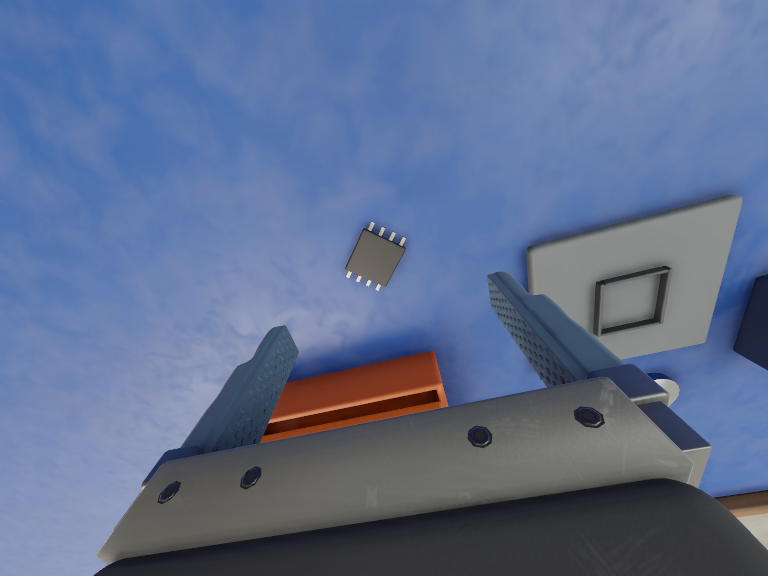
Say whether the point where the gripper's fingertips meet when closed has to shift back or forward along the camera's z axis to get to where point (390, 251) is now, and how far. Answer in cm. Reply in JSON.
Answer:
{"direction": "forward", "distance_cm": 14.0}

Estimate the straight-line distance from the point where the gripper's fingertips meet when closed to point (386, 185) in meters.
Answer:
0.167

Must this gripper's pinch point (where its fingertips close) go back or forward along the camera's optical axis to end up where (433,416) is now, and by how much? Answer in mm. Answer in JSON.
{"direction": "back", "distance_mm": 91}

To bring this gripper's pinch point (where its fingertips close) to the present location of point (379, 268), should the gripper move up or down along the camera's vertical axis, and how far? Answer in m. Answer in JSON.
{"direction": "up", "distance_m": 0.036}

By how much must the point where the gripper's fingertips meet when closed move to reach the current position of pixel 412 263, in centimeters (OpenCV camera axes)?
(3.0, -4.2, 15.5)

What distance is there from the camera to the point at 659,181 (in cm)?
27.2

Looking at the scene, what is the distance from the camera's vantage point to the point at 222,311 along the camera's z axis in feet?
1.103

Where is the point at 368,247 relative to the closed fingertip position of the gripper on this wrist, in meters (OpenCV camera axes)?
(-0.018, -0.058, 0.139)

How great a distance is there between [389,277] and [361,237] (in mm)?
53

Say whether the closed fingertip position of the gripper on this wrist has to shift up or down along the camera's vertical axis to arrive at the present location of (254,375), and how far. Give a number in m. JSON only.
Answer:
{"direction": "down", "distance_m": 0.022}

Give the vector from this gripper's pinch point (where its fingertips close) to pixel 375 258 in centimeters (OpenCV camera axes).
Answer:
(-1.0, -4.7, 14.4)

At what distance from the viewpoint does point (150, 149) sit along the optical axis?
0.261 meters

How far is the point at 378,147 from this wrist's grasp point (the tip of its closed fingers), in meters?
0.180

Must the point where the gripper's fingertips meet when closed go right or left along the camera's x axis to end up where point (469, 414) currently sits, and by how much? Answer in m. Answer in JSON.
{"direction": "right", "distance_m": 0.017}

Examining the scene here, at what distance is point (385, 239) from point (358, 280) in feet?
0.187

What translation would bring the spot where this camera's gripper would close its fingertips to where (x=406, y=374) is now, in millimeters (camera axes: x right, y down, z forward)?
(25, 88, 180)

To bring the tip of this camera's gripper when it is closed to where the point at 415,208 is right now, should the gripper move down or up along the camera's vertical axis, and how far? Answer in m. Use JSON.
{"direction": "up", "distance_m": 0.096}

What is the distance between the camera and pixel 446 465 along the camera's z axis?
0.173ft

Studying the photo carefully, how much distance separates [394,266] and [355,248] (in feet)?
0.150

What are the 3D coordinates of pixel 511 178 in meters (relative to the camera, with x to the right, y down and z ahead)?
(0.123, -0.106, 0.271)
